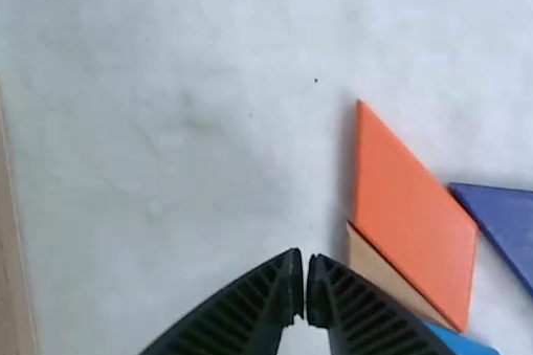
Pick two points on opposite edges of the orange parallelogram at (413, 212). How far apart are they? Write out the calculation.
Actual size ≈ 2.5 cm
Edge pixels: (376, 248), (442, 186)
Size in the image = √((442 − 376)² + (248 − 186)²) = 91 px
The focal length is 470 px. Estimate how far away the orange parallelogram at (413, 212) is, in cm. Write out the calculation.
Distance from the camera = focal length × actual size / size in the image = 470 × 2.5 / 91 = 12.9 cm
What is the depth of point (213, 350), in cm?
9.0
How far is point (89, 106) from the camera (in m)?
0.13
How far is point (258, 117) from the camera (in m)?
0.13
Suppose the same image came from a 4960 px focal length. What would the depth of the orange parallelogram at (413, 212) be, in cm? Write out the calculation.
Distance from the camera = focal length × actual size / size in the image = 4960 × 2.5 / 91 = 136.3 cm
